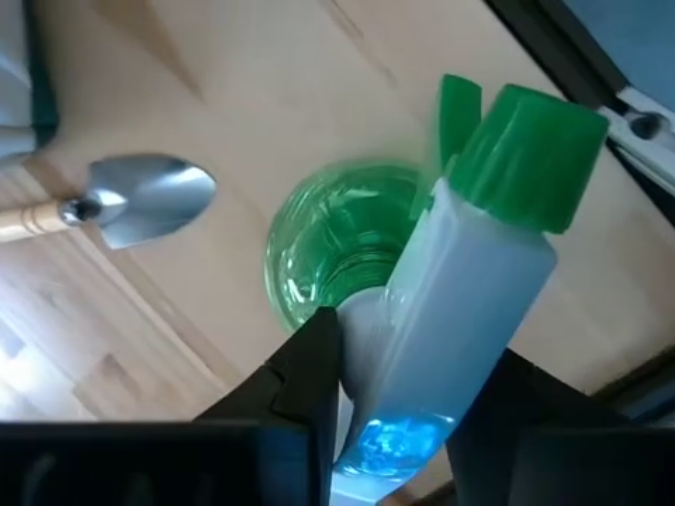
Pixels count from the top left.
**For the log: distance between the surface at [48, 301] and the surface at [128, 44]? In metres, please. Roughly is fine.**
0.16 m

**How far into the scene is the surface at [83, 72], counting from the camera? In metres, please. Roughly is fine.**
0.23 m

**camera to the surface at [501, 484] distance pls
In metres, please. Roughly is fine.**
0.07 m

**For the log: distance between the surface at [211, 276] and the surface at [501, 484]? In metres, please. Roughly is fine.**
0.20 m

**Answer this for the image: the surface at [128, 44] closer to the camera than the surface at [639, 141]?**
no

